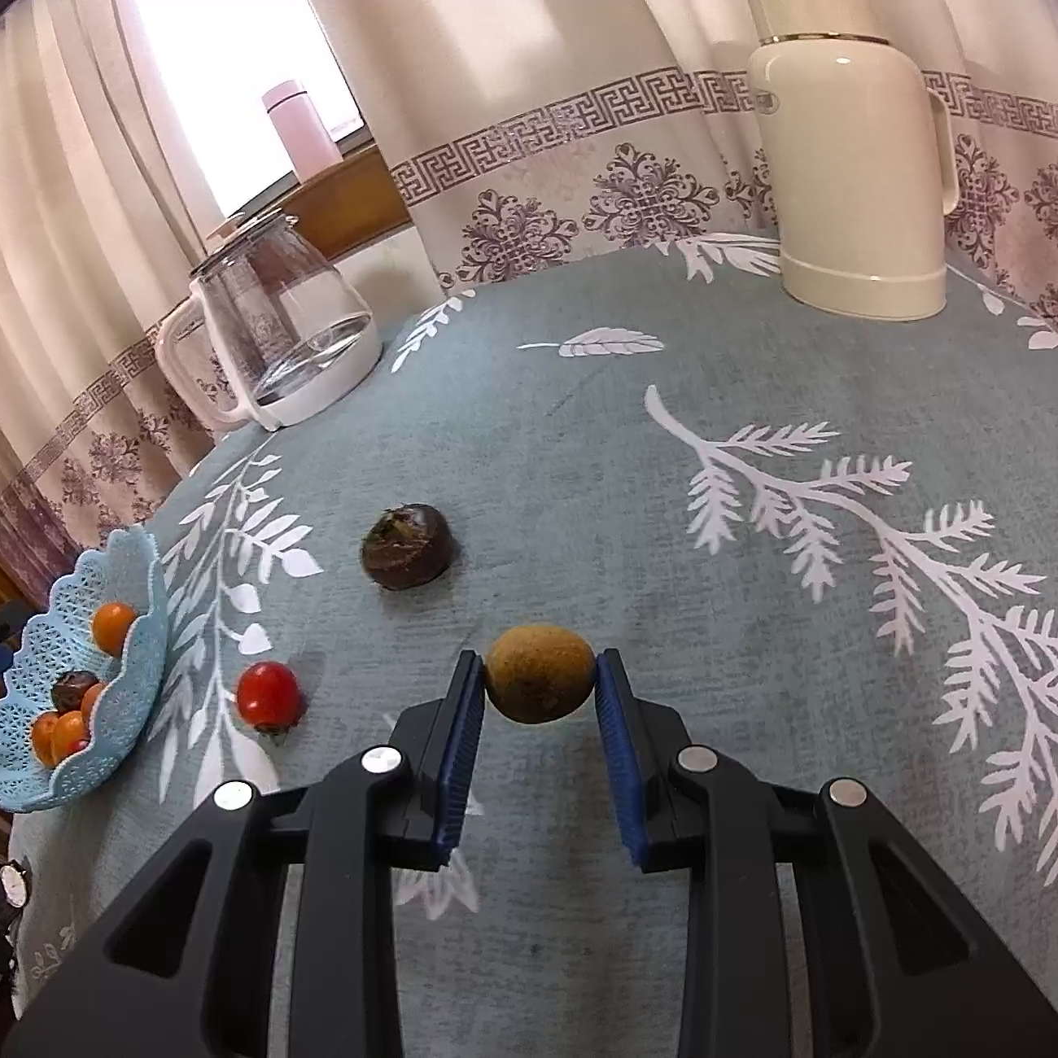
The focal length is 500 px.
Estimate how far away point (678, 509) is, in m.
0.184
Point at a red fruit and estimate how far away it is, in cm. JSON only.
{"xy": [269, 703], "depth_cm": 16.7}
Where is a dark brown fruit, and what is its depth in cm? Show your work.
Position in the image: (410, 545)
Opposite edges: (393, 508), (418, 585)
Apparent size = √((418 - 393)² + (585 - 508)²) = 81 px
Real size ≈ 3.4 cm
Depth = focal length × real size / apparent size = 500 × 3.4 / 81 = 21.0 cm
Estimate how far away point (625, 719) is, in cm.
9.0
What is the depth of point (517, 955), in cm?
9.6
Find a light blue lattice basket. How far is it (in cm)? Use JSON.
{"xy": [125, 570], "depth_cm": 26.6}
